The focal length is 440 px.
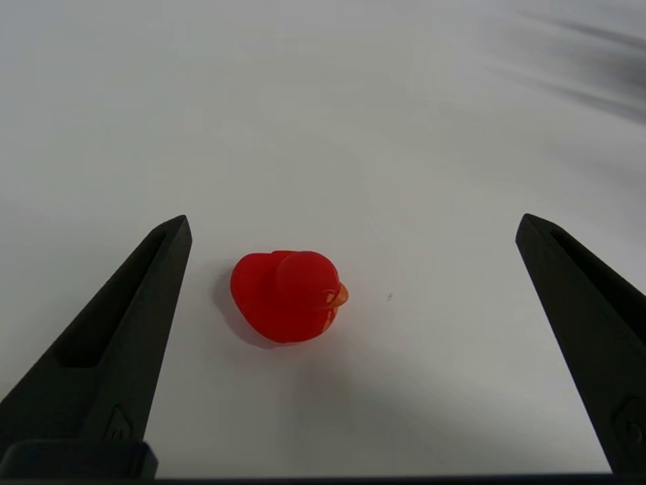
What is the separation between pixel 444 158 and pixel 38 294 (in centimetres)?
24.2

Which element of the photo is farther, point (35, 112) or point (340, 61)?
point (340, 61)

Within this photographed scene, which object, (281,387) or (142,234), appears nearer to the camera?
(281,387)

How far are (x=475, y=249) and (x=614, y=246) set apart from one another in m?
0.085

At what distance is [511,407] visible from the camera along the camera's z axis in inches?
7.59

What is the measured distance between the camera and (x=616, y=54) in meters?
0.372

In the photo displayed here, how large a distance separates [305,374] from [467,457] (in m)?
0.077

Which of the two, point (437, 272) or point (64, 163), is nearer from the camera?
point (437, 272)

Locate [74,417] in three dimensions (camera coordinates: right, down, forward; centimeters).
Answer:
(-3.7, 2.6, 6.5)

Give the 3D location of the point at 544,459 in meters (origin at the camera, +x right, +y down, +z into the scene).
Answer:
(0.094, 0.092, 0.181)

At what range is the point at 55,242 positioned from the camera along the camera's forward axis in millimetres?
227

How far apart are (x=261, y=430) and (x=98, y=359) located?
11.7 centimetres

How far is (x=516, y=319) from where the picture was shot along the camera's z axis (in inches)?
8.59

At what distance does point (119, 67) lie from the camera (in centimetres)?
31.4

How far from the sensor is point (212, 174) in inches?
10.25

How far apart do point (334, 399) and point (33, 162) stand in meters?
0.222

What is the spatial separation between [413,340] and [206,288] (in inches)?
4.12

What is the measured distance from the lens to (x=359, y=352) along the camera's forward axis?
20.3 centimetres

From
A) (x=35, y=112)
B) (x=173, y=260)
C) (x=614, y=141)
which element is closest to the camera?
(x=173, y=260)

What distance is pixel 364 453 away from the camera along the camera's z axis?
0.178 meters

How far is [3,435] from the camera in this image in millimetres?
62

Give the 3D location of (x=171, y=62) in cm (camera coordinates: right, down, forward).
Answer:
(-11.2, -13.2, 32.1)

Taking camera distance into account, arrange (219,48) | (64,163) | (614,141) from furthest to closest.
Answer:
(219,48), (614,141), (64,163)
